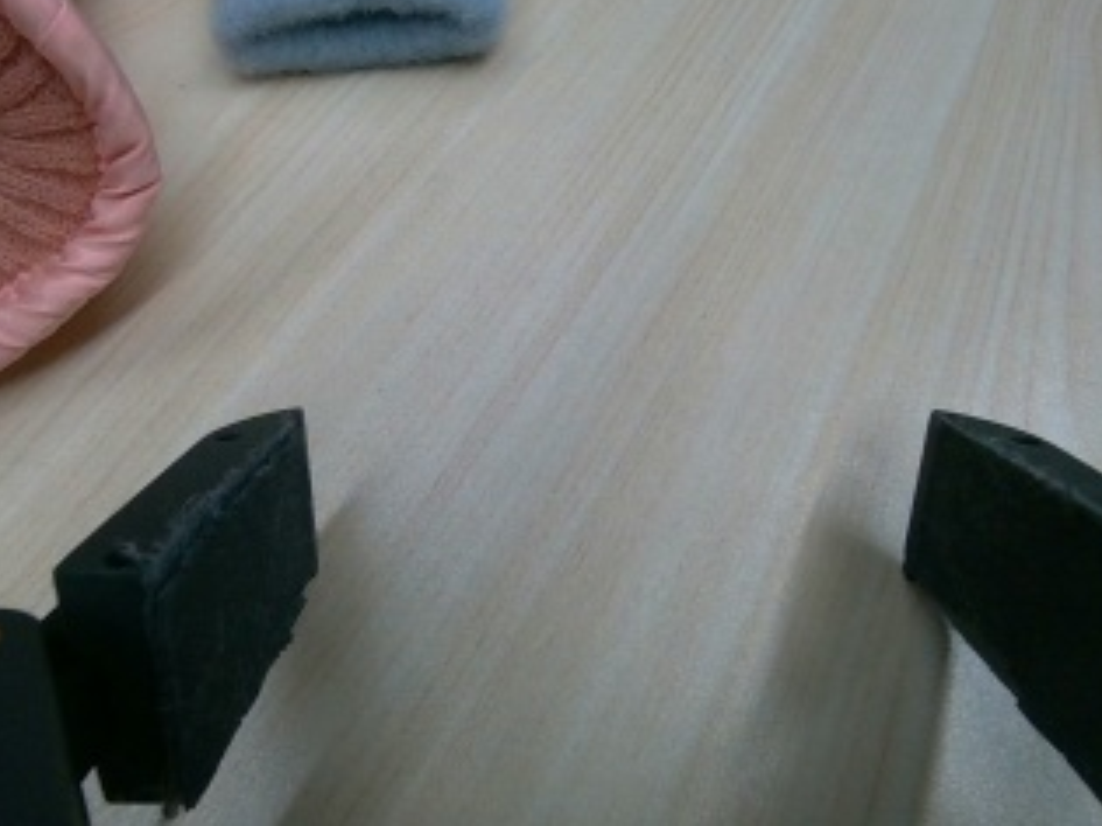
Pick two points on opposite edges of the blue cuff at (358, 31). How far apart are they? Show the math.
Physical size ~ 5.3 cm
Edges: (215, 31), (498, 31)
Apparent size = 498 - 215 = 283 px
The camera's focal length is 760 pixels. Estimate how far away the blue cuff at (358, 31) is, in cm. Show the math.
Depth = focal length * physical size / apparent size = 760 * 5.3 / 283 = 14.2 cm
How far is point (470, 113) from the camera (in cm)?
14.5
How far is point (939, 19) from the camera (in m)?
0.16
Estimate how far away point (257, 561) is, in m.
0.08
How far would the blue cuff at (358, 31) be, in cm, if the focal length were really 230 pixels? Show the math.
Depth = focal length * physical size / apparent size = 230 * 5.3 / 283 = 4.3 cm
